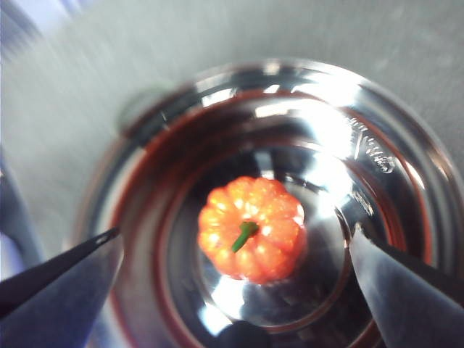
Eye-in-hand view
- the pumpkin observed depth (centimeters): 21
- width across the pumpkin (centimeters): 8
